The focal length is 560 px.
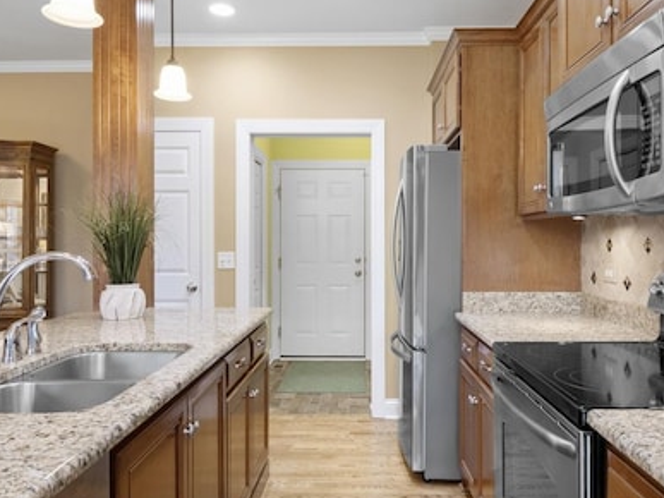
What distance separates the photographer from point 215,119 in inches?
153

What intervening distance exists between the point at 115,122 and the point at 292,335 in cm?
337

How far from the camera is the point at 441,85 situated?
331cm

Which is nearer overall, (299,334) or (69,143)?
(69,143)

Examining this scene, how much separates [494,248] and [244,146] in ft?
6.32

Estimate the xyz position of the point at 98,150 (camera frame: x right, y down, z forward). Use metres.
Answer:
(-1.09, -0.46, 2.67)

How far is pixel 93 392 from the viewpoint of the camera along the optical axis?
1.65m

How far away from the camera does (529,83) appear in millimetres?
2554

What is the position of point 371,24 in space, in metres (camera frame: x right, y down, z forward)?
(0.26, -1.46, 3.63)

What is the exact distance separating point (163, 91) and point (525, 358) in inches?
84.0

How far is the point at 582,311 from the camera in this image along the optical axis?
265cm

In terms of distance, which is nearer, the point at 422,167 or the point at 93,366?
the point at 93,366

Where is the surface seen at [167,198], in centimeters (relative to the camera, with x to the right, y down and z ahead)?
(-113, -35, 391)

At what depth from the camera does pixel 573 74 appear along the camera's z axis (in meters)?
1.74

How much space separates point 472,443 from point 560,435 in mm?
1235

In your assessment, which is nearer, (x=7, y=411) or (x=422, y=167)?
(x=7, y=411)

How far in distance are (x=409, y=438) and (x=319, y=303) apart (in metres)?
2.85

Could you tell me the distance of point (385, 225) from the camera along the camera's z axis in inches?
150

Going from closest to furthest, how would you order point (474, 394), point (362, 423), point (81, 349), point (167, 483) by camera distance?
point (167, 483) → point (81, 349) → point (474, 394) → point (362, 423)

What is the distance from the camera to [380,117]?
3.85m

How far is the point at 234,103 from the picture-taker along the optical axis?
3873 mm

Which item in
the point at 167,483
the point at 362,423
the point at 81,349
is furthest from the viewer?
the point at 362,423

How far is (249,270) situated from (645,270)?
8.36 ft
